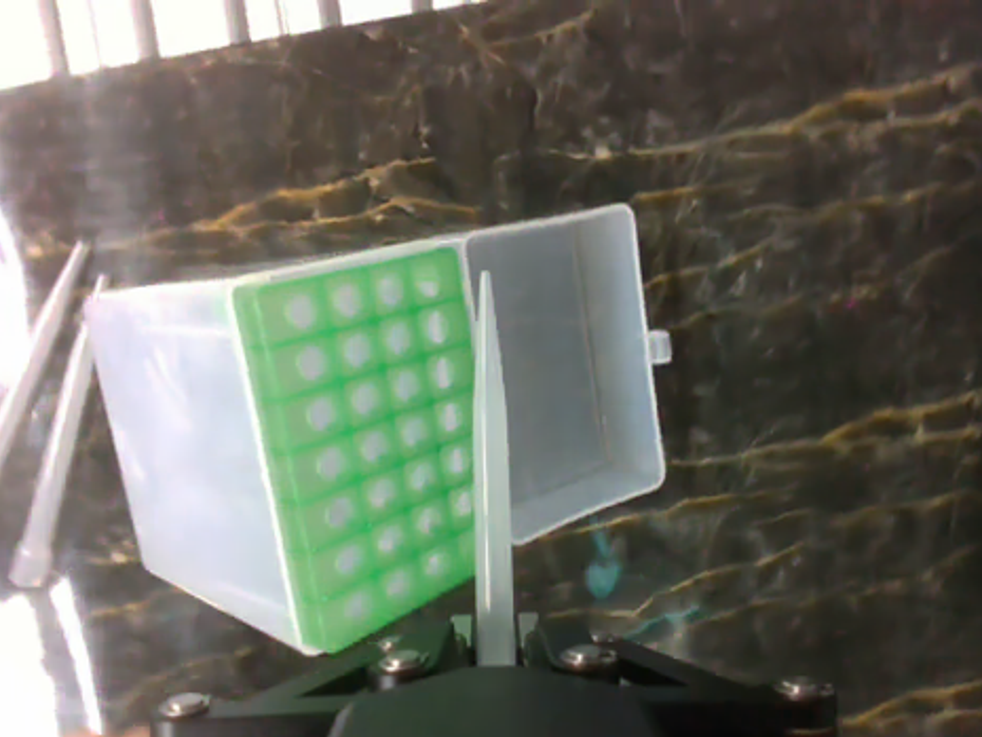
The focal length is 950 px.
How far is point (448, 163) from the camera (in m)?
0.423
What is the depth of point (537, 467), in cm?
44.4
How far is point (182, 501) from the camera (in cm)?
37.0
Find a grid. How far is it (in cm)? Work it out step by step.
Position in the image: (357, 334)
Endpoints: (344, 270), (407, 611)
Span in pixels = sqrt((407 - 344)**2 + (611 - 270)**2) = 347 px
Real span ~ 11.6 cm
Depth = focal length * real span / span in pixels = 950 * 11.6 / 347 = 31.8 cm
